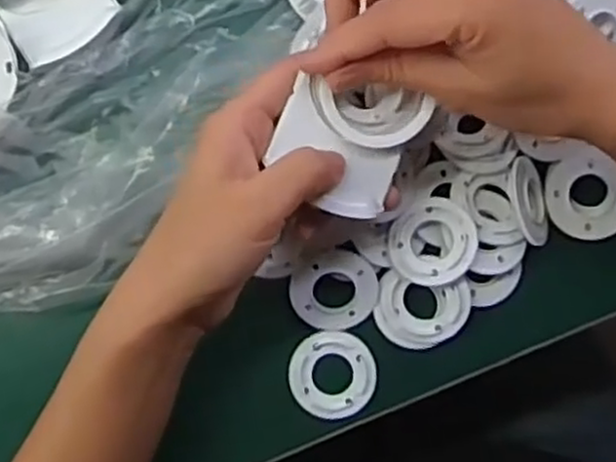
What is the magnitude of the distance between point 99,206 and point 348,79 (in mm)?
138

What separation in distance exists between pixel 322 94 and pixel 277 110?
21mm

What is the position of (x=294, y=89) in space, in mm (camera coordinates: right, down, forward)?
(-6, -62, 320)

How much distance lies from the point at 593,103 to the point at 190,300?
0.589 feet

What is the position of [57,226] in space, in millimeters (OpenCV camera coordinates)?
(-121, -2, 350)

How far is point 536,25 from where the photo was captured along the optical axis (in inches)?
10.94

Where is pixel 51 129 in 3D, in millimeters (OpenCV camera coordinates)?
(-136, -54, 382)

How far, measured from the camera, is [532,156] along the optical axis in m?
0.379

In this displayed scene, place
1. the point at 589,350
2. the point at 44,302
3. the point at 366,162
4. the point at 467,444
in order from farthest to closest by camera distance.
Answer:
the point at 589,350 > the point at 467,444 > the point at 44,302 > the point at 366,162

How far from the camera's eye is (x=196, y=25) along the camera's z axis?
1.300ft

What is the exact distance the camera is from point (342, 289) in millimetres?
374

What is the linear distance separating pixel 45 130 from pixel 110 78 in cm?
4.4

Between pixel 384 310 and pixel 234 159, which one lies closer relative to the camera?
pixel 234 159

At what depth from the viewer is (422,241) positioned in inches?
14.93

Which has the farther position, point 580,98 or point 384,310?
point 384,310

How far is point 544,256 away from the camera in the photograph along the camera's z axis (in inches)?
23.85

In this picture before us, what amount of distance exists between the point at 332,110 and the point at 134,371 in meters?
0.139

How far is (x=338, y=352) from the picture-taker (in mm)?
379

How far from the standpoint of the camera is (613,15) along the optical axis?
369 millimetres

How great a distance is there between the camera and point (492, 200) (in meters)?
0.383

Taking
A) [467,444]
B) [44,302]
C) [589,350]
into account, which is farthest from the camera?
[589,350]

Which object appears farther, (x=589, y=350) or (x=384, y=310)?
(x=589, y=350)

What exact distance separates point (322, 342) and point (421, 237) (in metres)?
0.075
